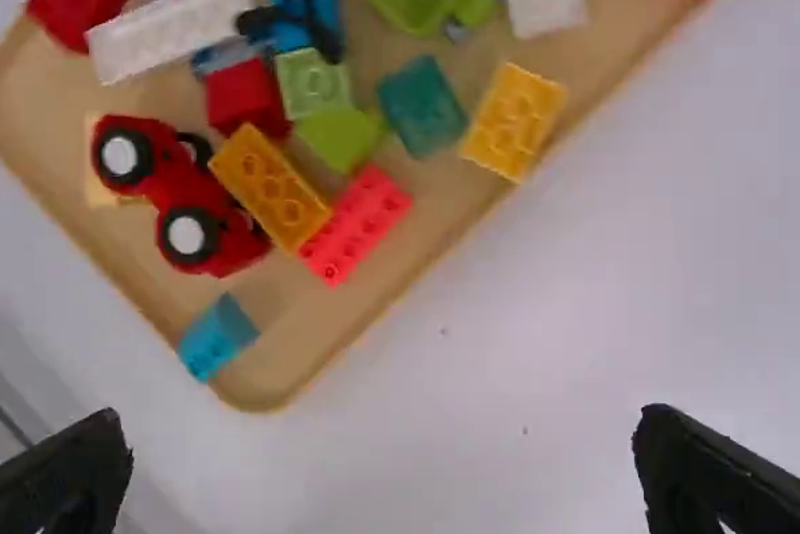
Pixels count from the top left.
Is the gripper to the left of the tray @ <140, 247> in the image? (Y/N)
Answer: N
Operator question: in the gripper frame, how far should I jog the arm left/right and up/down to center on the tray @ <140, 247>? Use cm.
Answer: You'd move 14.3 centimeters left and 6.6 centimeters down.
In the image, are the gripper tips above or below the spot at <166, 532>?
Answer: The gripper tips appear above the spot at <166, 532> in the image.
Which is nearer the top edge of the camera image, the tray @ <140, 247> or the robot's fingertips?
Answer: The tray @ <140, 247> is closer to the top edge than the robot's fingertips.
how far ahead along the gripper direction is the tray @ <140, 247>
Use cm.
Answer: 21.0 centimeters more.
